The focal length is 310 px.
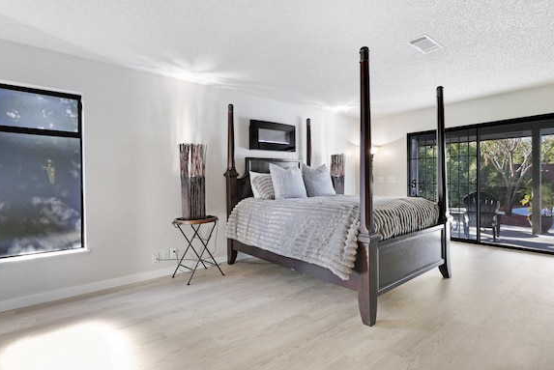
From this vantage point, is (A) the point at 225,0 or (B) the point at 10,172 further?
(B) the point at 10,172

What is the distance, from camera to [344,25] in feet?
8.55

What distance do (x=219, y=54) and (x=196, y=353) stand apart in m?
2.67

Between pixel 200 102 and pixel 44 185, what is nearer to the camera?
pixel 44 185

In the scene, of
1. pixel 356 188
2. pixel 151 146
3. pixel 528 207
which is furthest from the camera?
pixel 356 188

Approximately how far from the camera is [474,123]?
489cm

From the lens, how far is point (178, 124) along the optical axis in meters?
3.83

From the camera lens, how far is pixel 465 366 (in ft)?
6.13

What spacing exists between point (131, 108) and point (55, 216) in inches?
53.3

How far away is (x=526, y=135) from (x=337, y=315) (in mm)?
4114

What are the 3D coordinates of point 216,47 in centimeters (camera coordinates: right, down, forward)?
(-59, -133, 303)

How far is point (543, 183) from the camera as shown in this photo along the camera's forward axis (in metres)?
4.37

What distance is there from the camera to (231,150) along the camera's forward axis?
4170 mm

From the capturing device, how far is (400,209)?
2.79 metres

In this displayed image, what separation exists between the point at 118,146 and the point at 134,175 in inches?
13.9

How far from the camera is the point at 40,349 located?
2.19 m

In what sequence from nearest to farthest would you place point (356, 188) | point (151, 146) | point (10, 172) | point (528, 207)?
1. point (10, 172)
2. point (151, 146)
3. point (528, 207)
4. point (356, 188)

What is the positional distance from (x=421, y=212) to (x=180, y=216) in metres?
2.72

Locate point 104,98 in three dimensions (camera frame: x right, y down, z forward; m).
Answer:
(-1.81, -0.92, 3.33)

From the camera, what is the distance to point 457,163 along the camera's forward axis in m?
5.20

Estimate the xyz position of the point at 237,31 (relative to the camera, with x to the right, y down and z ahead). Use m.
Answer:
(-0.34, -1.33, 2.71)

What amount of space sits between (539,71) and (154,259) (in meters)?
5.01

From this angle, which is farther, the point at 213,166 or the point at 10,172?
the point at 213,166
